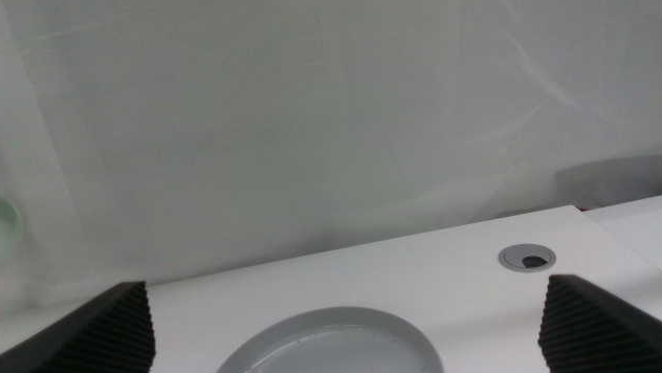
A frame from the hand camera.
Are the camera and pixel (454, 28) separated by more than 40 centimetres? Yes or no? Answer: Yes
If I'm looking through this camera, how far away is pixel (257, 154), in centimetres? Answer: 58 centimetres
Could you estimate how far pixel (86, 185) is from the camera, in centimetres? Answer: 56 centimetres
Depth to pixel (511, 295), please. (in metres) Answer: 0.46 metres
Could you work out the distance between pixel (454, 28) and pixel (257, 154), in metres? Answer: 0.28 metres
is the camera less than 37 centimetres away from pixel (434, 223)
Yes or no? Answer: No
